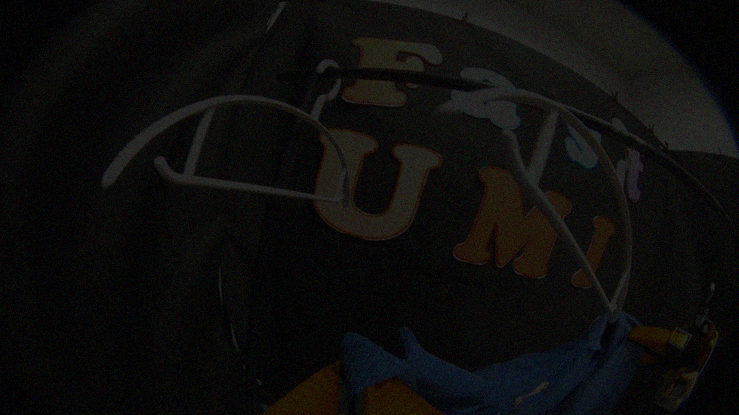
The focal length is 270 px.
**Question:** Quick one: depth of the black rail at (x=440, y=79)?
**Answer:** Measured from the camera, the black rail at (x=440, y=79) is 9 inches away.

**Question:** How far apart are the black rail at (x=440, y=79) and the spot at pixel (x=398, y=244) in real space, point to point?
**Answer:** Straight-line distance, the black rail at (x=440, y=79) to the spot at pixel (x=398, y=244): 22 inches.

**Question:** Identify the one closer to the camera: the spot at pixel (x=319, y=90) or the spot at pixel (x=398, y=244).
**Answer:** In the comparison between the spot at pixel (x=319, y=90) and the spot at pixel (x=398, y=244), the closer to the camera is the spot at pixel (x=319, y=90).

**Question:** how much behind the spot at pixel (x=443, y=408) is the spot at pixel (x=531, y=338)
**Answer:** The depth of the spot at pixel (x=531, y=338) minus the depth of the spot at pixel (x=443, y=408) comes out to 24 inches.

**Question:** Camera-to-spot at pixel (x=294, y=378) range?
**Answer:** The camera sees the spot at pixel (x=294, y=378) at a depth of 31 inches.

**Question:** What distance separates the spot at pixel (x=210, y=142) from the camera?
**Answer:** The photo places the spot at pixel (x=210, y=142) at a depth of 24 inches.

